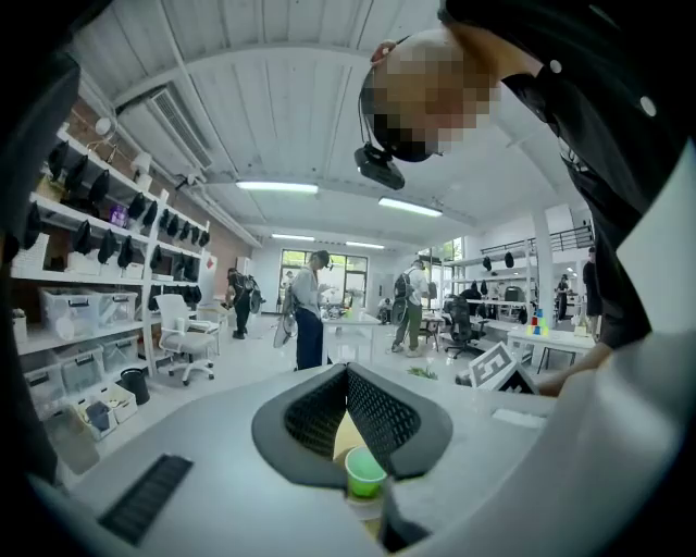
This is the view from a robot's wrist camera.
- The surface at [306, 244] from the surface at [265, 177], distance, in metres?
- The distance is about 2.7 m.
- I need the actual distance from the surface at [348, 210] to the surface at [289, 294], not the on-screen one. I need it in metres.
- About 2.6 m, straight-line.
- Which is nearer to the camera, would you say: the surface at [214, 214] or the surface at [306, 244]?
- Pretty sure it's the surface at [214, 214].
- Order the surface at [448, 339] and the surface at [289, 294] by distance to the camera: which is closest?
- Should be the surface at [289, 294].
